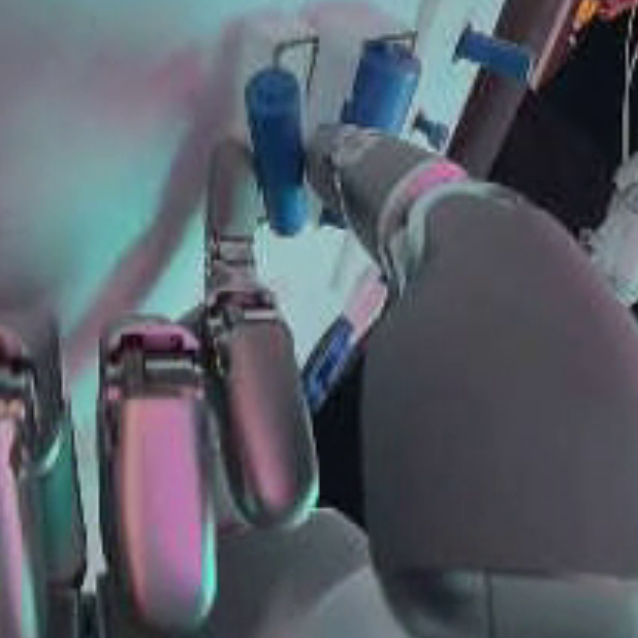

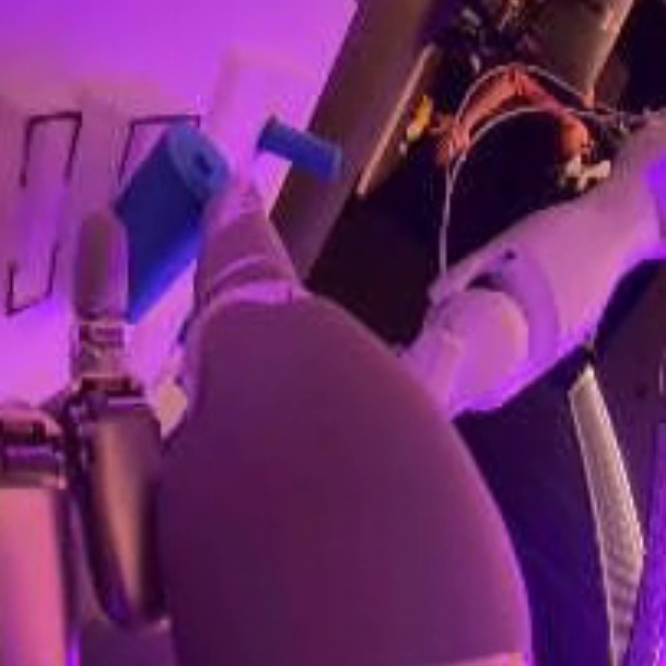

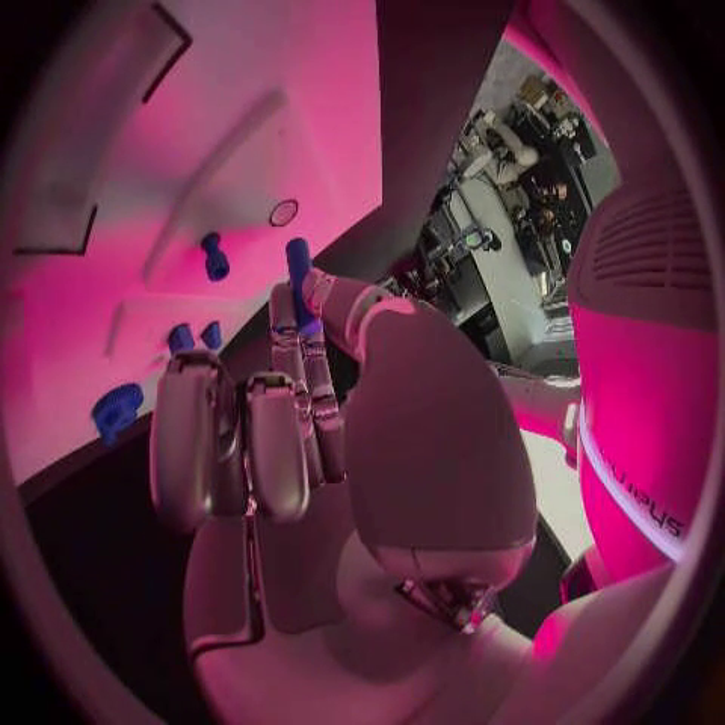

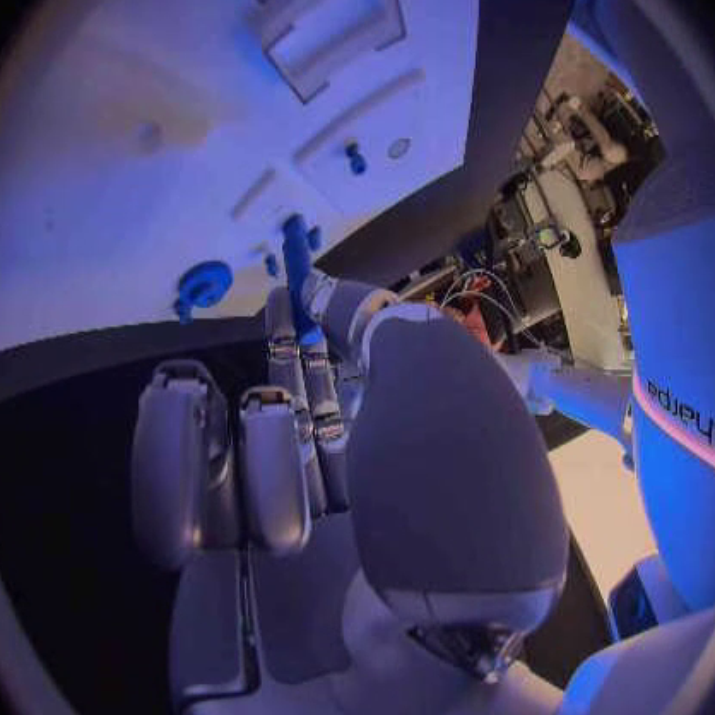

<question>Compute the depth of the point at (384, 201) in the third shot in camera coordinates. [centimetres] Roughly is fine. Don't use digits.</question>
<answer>Twenty-one centimetres.</answer>
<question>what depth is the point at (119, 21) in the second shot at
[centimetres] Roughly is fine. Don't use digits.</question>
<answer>Eleven centimetres.</answer>
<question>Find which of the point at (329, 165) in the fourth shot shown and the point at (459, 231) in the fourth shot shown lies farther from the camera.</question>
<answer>The point at (459, 231) in the fourth shot shown.</answer>
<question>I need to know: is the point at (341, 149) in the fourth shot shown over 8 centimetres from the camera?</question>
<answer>Yes.</answer>
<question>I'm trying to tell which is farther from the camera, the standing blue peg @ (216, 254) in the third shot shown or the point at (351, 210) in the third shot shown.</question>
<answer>The point at (351, 210) in the third shot shown.</answer>
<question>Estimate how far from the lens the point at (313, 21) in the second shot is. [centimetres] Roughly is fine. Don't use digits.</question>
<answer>Twenty-five centimetres.</answer>
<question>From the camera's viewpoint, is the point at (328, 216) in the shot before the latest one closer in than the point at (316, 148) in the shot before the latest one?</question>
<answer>No.</answer>
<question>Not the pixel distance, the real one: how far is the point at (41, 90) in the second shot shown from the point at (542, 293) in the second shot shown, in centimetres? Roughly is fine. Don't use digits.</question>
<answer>Forty-four centimetres.</answer>
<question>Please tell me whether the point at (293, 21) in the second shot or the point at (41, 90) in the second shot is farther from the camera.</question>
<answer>The point at (293, 21) in the second shot.</answer>
